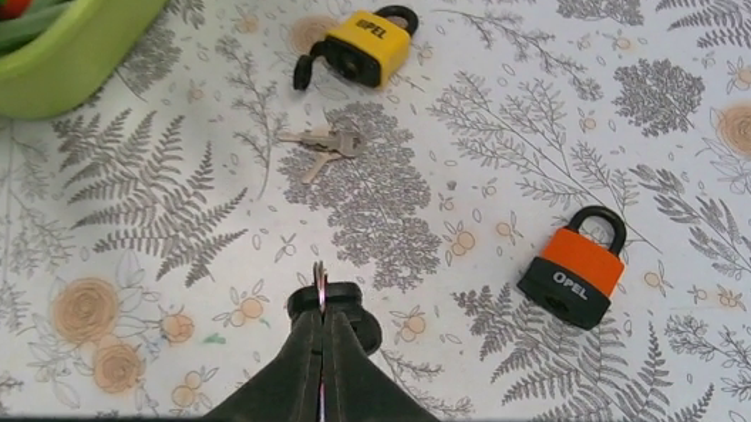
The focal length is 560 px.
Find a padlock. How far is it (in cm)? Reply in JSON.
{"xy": [571, 280], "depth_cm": 29.7}
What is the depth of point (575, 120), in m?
0.359
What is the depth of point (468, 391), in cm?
30.2
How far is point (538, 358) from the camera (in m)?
0.307
